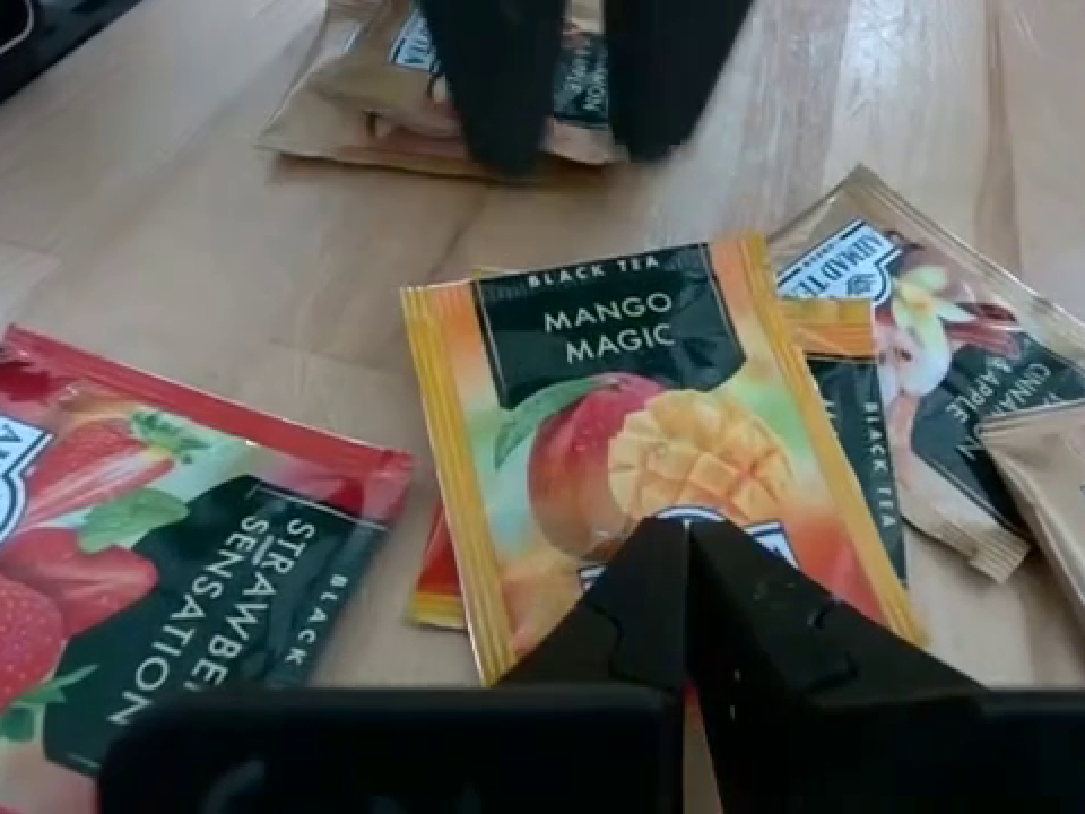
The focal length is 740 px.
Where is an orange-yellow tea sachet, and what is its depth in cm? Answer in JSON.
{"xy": [620, 396], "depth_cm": 12.0}
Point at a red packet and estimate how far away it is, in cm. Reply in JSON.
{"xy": [134, 527], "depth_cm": 10.6}
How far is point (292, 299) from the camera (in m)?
0.138
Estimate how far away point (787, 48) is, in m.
0.204
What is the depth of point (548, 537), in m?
0.110
